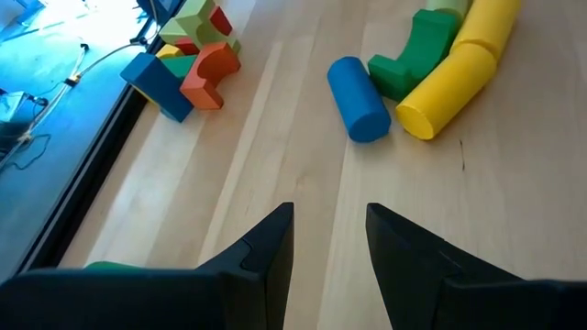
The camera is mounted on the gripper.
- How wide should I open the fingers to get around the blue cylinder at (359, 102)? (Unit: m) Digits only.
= 0.028
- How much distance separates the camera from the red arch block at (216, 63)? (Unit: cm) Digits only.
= 29.3
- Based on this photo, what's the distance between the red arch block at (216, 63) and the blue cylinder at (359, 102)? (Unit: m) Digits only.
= 0.167
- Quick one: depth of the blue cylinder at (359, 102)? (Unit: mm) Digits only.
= 193
